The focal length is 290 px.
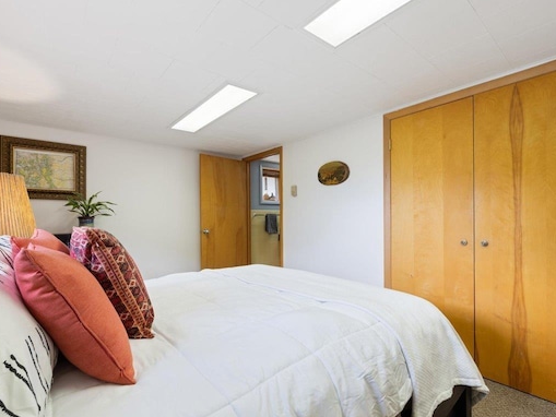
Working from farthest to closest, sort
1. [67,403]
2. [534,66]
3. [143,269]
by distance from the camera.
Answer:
[143,269] → [534,66] → [67,403]

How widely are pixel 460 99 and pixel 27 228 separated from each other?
3.28 m

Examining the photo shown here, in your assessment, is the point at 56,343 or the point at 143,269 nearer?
the point at 56,343

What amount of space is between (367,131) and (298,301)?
2.19 m

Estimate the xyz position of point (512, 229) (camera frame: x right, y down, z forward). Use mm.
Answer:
(1652, 161, 2113)

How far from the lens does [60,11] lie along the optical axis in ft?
4.65

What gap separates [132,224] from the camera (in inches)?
140

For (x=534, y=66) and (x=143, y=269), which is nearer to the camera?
(x=534, y=66)

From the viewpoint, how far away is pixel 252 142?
380cm

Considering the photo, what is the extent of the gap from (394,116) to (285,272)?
1.80 meters

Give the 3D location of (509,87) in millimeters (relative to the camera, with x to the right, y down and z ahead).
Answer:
(1629, -842, 2179)

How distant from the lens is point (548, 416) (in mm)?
1748

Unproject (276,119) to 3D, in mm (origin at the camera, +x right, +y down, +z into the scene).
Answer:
(-23, -899, 3005)

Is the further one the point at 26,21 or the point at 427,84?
the point at 427,84

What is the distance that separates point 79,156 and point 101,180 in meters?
0.34

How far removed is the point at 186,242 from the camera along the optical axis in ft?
13.1

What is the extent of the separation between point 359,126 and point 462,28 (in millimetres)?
1406

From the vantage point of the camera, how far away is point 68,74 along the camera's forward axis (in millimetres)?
1993

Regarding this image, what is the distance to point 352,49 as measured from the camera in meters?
1.84

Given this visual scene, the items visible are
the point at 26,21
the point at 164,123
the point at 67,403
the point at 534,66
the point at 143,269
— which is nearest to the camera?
the point at 67,403

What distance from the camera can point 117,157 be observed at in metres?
3.47

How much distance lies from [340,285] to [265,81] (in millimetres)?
1572

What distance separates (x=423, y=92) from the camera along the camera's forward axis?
8.17 feet
